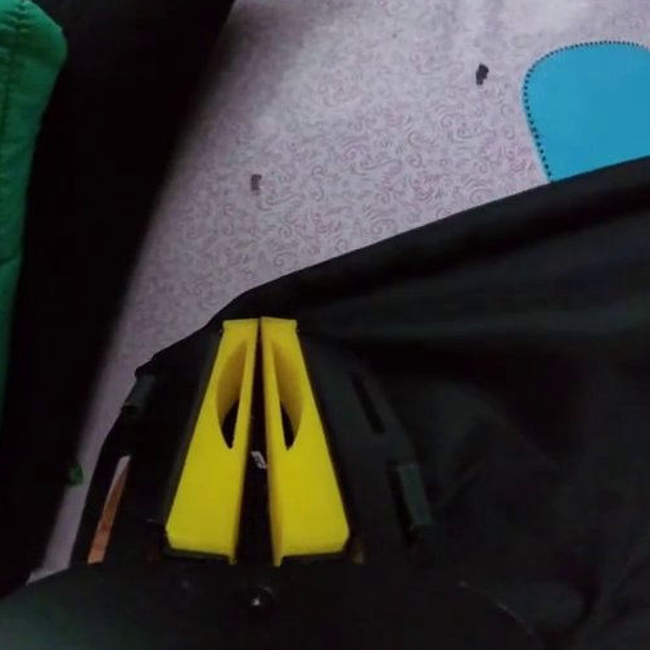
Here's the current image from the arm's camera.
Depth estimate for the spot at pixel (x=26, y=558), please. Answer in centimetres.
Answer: 19.9 cm
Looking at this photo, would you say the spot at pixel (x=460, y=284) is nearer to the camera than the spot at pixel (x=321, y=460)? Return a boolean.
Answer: False
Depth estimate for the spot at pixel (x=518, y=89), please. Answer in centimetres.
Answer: 12.4 cm
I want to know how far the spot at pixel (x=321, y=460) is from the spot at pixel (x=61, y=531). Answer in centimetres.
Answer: 28.3 cm
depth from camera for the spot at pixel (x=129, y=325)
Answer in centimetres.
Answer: 16.8 cm
